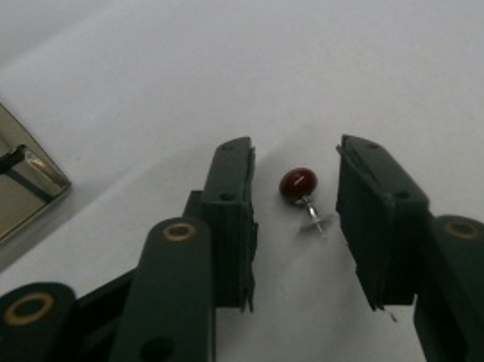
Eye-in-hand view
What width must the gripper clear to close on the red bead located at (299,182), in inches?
0.4 in
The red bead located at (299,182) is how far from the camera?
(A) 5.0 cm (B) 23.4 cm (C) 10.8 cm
C
